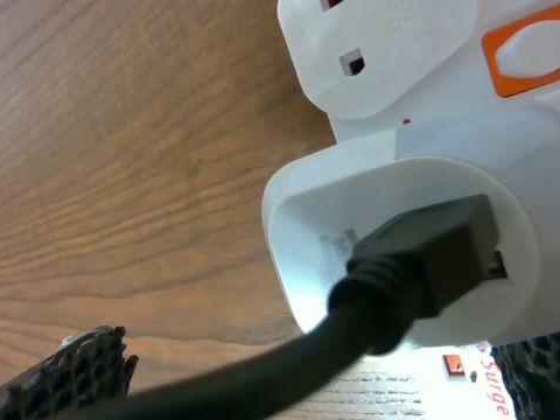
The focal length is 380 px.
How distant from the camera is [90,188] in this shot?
0.222 m

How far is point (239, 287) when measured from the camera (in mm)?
176

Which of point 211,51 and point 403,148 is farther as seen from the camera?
point 211,51

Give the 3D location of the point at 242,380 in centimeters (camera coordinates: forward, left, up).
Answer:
(3.1, 0.3, -1.4)

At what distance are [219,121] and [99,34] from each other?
85mm

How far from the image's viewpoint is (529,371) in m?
0.080

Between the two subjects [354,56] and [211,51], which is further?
[211,51]

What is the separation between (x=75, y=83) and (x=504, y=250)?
221 mm

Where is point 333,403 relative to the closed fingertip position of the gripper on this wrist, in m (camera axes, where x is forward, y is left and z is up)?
(0.068, -0.019, -0.049)

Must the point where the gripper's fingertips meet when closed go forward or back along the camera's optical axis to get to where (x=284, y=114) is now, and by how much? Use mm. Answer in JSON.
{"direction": "forward", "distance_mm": 49}

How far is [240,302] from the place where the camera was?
0.178 m

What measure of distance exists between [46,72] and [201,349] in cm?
17.8

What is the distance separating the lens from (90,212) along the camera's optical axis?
0.745 feet

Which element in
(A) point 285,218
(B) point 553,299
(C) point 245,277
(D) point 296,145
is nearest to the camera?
(B) point 553,299

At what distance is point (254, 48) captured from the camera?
0.144 metres

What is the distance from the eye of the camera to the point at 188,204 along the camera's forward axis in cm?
18.2

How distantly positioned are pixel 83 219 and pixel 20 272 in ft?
0.353

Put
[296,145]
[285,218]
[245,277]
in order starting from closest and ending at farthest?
1. [285,218]
2. [296,145]
3. [245,277]

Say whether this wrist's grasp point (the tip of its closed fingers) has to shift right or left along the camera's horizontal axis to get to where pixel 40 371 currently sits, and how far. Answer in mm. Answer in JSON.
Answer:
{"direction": "left", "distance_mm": 49}

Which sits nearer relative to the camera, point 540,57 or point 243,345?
point 540,57

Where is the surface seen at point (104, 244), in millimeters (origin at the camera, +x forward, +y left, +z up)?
(227, 103, -20)

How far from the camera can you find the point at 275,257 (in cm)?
9.1

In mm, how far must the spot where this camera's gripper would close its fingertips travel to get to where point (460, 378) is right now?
50

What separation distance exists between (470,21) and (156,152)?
14.6 centimetres

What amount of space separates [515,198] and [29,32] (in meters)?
0.260

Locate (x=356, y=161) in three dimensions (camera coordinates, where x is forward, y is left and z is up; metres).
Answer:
(0.074, -0.015, 0.010)

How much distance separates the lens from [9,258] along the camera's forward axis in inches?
11.74
